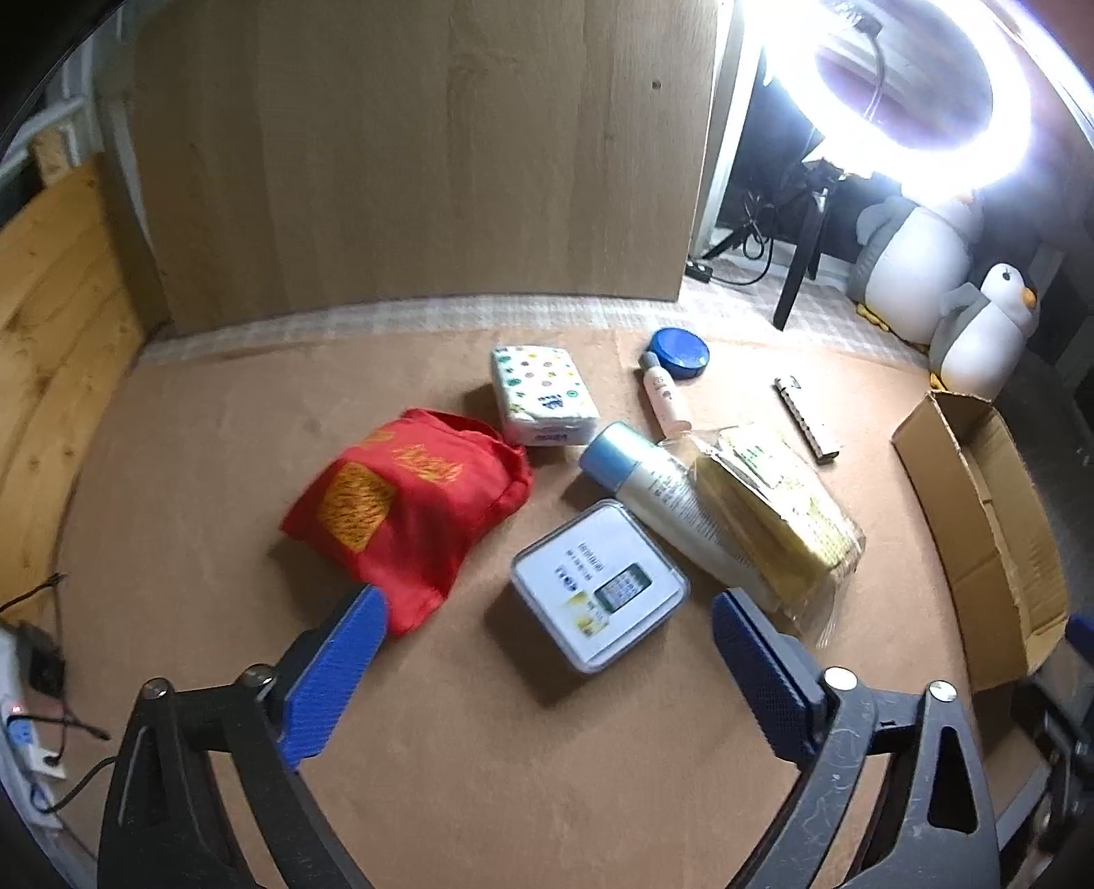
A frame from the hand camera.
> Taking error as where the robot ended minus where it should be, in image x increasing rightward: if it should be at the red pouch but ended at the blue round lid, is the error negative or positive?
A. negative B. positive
B
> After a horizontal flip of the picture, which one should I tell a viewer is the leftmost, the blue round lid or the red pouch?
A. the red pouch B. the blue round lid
B
